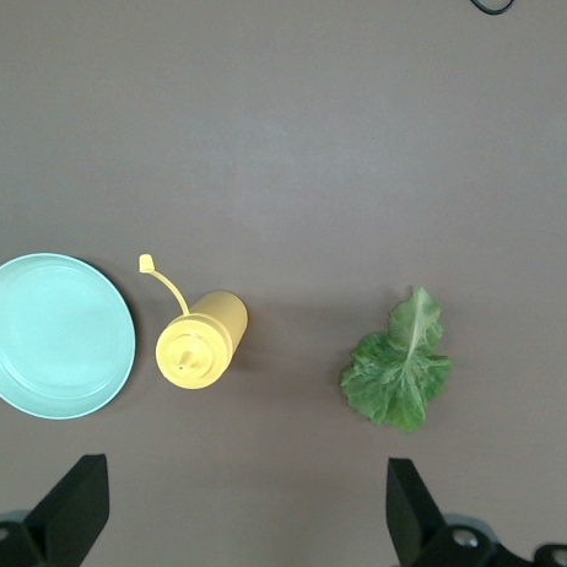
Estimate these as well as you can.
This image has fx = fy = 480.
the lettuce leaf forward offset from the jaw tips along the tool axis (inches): 14.7
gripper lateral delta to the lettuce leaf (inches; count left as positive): -5.7
